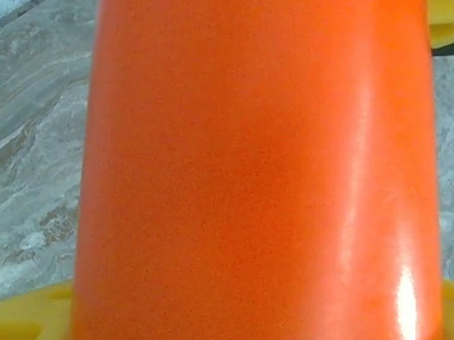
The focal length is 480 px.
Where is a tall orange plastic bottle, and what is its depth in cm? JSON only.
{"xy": [257, 267], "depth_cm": 5.2}
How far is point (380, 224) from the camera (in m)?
0.056
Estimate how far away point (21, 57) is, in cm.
45.7
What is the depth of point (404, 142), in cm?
6.0
